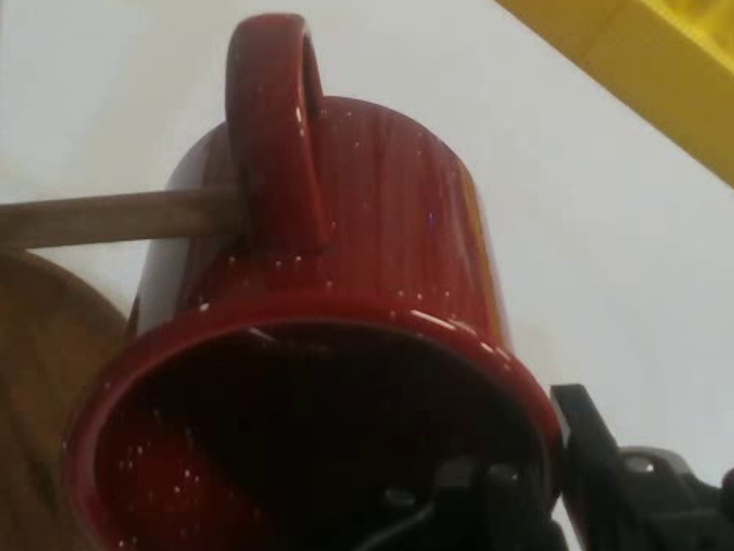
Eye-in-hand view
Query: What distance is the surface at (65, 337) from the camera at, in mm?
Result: About 322 millimeters
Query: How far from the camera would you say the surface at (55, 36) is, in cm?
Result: About 40 centimeters
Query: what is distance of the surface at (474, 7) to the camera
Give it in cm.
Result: About 53 centimeters
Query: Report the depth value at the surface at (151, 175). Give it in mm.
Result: About 384 millimeters
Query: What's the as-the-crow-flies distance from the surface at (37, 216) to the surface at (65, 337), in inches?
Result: About 6 inches
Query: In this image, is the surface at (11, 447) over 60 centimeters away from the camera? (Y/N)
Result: N
